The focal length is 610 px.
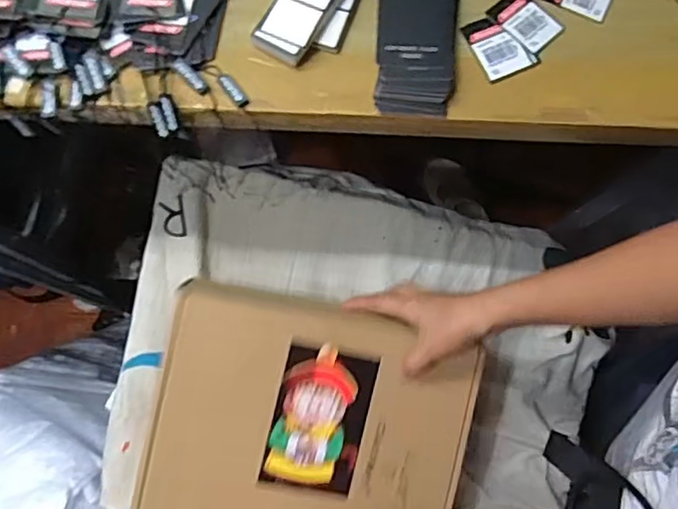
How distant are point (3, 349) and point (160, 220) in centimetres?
90.0

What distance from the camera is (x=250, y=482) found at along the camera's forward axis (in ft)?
1.705

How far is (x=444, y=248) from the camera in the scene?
24.73 inches

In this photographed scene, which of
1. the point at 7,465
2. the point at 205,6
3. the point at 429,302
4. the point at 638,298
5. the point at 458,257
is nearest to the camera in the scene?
the point at 638,298

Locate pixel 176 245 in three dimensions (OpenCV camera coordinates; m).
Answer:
(-0.157, -0.010, 0.615)

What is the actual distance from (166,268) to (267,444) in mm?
205

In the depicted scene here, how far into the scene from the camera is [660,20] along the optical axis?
435 mm

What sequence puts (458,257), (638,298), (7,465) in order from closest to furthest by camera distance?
(638,298) < (458,257) < (7,465)

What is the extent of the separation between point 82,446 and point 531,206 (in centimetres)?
95.6

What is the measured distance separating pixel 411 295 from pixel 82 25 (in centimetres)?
32.5

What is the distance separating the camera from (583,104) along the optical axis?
0.421 meters

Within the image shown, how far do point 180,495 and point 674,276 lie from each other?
0.415 m

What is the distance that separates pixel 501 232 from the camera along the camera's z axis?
2.132 ft

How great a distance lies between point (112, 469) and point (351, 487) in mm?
227

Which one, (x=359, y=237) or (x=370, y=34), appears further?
(x=359, y=237)

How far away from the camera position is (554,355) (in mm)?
633

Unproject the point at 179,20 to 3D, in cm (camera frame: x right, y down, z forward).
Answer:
(-11.4, -17.0, 44.9)

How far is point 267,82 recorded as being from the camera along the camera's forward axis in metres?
0.441

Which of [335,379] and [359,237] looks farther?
[359,237]

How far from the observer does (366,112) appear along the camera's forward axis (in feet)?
1.426

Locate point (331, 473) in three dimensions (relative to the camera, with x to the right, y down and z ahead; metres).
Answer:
(-0.004, 0.188, 0.527)

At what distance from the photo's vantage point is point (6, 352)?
1.324 metres

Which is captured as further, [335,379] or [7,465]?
[7,465]
